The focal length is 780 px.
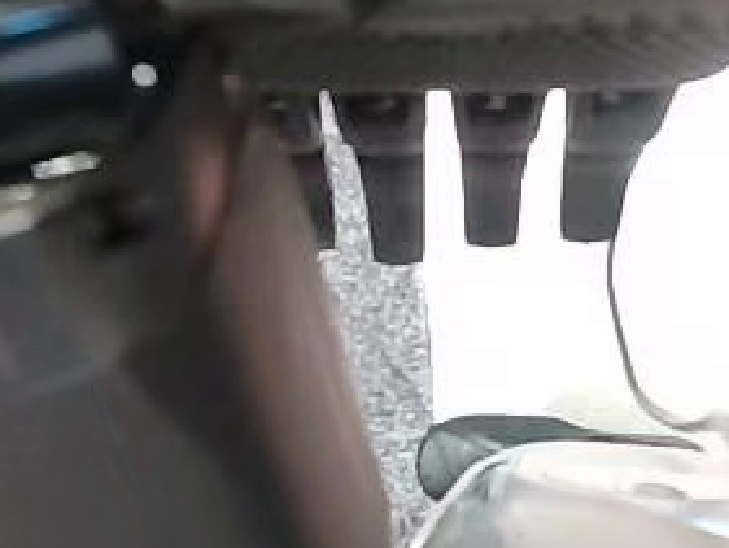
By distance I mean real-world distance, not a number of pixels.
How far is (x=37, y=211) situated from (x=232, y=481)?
0.027 metres

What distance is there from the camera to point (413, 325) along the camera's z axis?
0.566 meters

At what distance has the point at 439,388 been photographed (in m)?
0.538

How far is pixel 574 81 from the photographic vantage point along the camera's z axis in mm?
77

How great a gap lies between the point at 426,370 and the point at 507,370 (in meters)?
0.062

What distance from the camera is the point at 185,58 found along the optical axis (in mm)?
57

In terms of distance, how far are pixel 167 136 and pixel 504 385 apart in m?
0.494

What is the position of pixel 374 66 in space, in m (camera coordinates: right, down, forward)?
(0.001, -0.018, 0.070)

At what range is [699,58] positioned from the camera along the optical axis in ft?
0.230

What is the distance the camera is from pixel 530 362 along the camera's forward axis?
0.528m

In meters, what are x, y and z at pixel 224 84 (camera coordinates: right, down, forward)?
(-0.011, -0.014, 0.060)

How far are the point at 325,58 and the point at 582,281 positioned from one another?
0.487m

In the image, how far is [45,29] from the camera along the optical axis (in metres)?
0.052

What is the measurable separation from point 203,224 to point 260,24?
0.015 meters

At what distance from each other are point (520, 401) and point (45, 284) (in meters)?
0.497

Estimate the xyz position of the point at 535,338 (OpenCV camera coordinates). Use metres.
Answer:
(0.116, 0.043, 0.529)

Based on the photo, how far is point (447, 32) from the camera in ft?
0.204

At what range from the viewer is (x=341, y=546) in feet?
0.249
